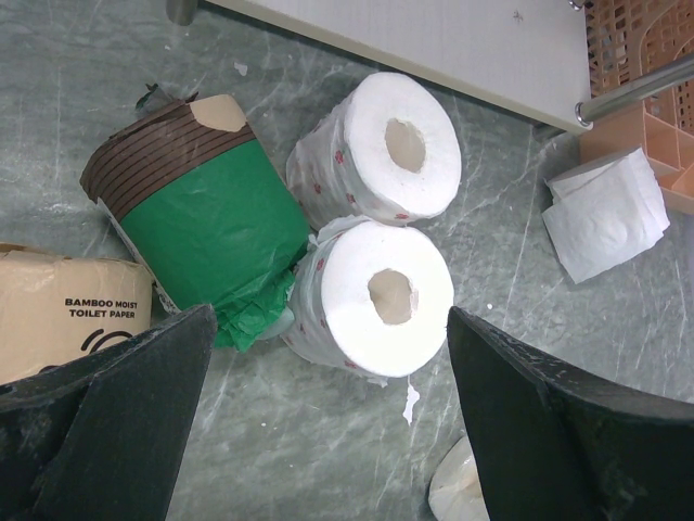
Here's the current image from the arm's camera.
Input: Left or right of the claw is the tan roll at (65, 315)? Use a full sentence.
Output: Relative to the end effector, the tan roll at (65, 315) falls on the left.
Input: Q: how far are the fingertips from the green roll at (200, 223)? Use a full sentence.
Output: From the fingertips, the distance to the green roll at (200, 223) comes to 0.144m.
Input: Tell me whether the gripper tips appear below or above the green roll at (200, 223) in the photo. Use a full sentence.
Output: In the photo, the gripper tips are below the green roll at (200, 223).
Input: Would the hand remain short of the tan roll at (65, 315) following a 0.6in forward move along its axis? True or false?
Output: true
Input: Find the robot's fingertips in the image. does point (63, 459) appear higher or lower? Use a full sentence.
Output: In the image, point (63, 459) appears lower than the robot's fingertips.
